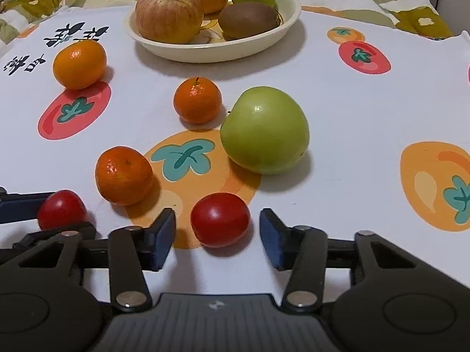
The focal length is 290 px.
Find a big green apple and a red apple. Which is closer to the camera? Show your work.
Big green apple: pixel (263, 134), depth: about 16.5 cm
Red apple: pixel (168, 14), depth: about 24.8 cm
Comparison: 16.5 < 24.8
Answer: big green apple
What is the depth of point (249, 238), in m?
0.17
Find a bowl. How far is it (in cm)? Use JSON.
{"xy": [216, 49], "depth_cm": 24.3}
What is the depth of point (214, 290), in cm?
14.9
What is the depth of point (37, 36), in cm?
40.3
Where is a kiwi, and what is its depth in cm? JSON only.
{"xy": [242, 20], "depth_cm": 26.8}
